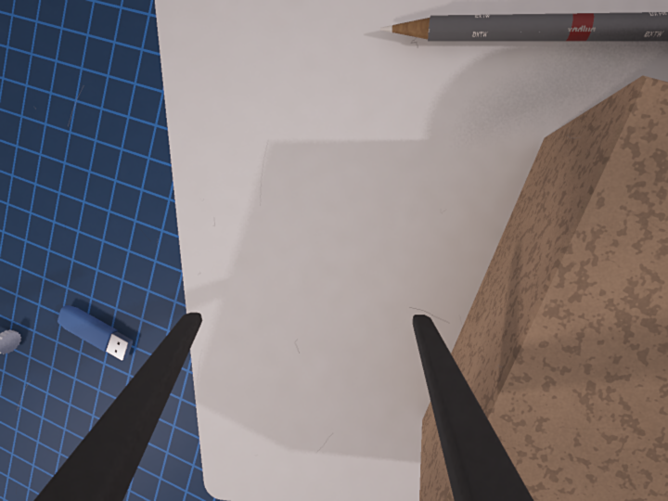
Figure out the three-component gripper-frame offset to the box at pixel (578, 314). -> 7.1 centimeters to the right; 2.2 centimeters up; 2.4 centimeters back
How much more must the gripper move forward for its fingers to be level with the pen? -> 8.1 centimeters
Is the gripper's aim off pixel (537, 208) by no more than 5 centimeters? Answer yes or no. -> no
What's the fingertip-to-target distance if the target is the plug? -> 16.6 centimeters
